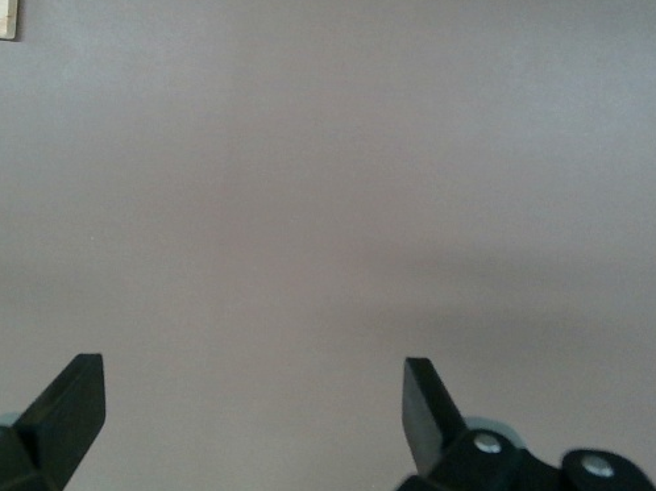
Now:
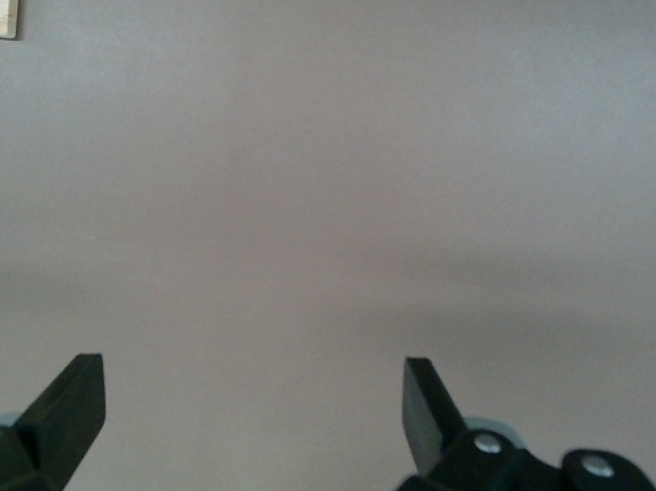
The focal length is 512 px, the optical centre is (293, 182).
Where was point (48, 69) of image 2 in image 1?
[47, 69]
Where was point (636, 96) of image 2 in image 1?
[635, 96]
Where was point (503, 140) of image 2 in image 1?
[502, 140]
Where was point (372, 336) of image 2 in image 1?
[371, 336]
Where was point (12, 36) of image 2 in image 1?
[11, 37]
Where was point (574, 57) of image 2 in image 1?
[573, 57]
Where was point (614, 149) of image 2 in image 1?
[613, 149]
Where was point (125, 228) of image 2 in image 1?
[125, 228]
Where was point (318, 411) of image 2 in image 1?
[317, 411]
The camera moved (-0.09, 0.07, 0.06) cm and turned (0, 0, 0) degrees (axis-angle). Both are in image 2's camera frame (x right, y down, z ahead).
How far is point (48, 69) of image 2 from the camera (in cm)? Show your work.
In image 1: (47, 69)
Lens distortion: small
Without the rotation = (47, 69) rotated by (0, 0, 0) degrees = (47, 69)
Shift in x = 47 - 48 = -1 px, too small to triangulate
Estimated depth ≈ 53.5 cm
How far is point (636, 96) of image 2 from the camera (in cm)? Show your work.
In image 1: (635, 96)
Lens distortion: small
Without the rotation = (635, 96) rotated by (0, 0, 0) degrees = (635, 96)
Shift in x = 635 - 636 = -1 px, too small to triangulate
Estimated depth ≈ 53.6 cm
